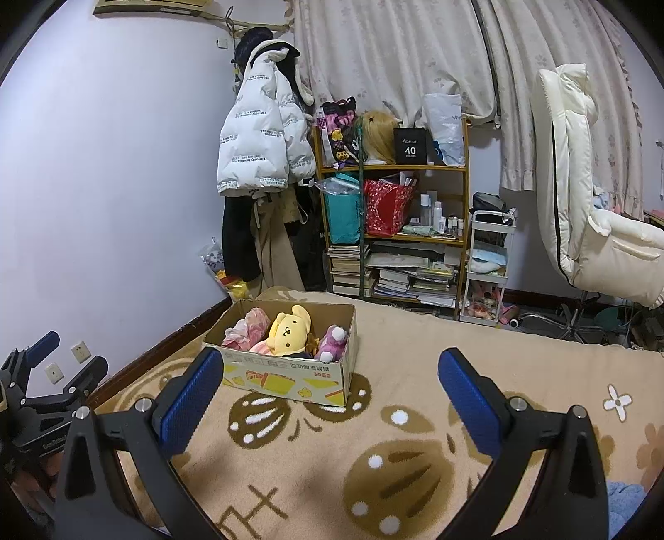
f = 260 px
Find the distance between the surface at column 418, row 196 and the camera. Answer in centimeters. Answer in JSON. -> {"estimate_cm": 115.7}
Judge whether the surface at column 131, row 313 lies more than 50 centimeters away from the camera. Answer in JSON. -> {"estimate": true}
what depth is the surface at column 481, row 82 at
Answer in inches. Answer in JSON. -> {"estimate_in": 30.1}
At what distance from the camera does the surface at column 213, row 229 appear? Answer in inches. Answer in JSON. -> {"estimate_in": 52.2}
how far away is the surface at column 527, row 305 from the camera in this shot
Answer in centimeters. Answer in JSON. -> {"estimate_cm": 116.6}
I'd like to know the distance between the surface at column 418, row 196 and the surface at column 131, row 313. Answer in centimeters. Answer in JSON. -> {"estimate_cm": 152.4}
